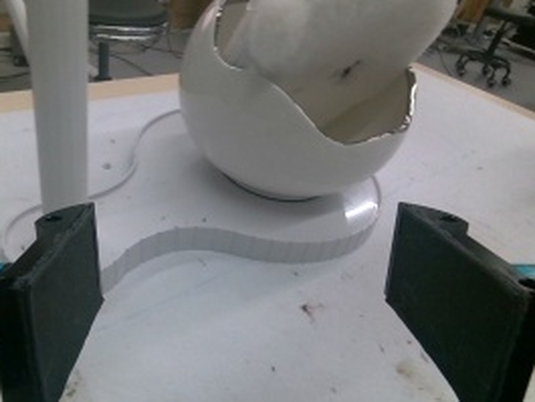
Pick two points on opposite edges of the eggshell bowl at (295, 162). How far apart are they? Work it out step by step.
Real size ≈ 12.4 cm
Opposite edges: (183, 61), (390, 157)
Size in pixels = √((390 − 183)² + (157 − 61)²) = 228 px
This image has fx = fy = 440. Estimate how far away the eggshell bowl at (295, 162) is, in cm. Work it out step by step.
Distance from the camera = focal length × real size ÷ size in pixels = 440 × 12.4 ÷ 228 = 23.9 cm
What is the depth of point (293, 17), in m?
0.181
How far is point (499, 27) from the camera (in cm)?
323.4
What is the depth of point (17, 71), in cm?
186.4
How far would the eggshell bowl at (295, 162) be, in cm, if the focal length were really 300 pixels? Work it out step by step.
Distance from the camera = focal length × real size ÷ size in pixels = 300 × 12.4 ÷ 228 = 16.3 cm
